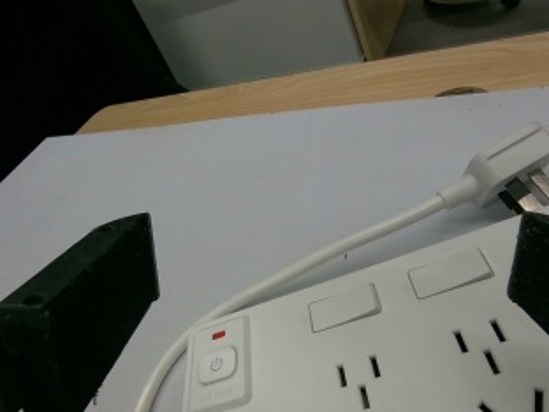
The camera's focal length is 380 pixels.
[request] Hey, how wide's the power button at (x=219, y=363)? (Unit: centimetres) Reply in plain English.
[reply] In reality, the power button at (x=219, y=363) is 1.2 centimetres wide.
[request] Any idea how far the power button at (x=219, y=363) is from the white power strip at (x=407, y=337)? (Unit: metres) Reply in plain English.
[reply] Between the power button at (x=219, y=363) and the white power strip at (x=407, y=337), the distance is 0.079 metres.
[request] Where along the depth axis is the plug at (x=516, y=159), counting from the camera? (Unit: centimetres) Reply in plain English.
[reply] From the lens, the plug at (x=516, y=159) is about 16.3 centimetres away.
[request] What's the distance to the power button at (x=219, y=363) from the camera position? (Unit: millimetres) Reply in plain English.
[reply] Seen from the camera, the power button at (x=219, y=363) lies at a depth of 161 millimetres.
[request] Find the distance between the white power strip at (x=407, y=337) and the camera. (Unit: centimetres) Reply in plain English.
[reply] The distance between the lens and the white power strip at (x=407, y=337) is 13.9 centimetres.
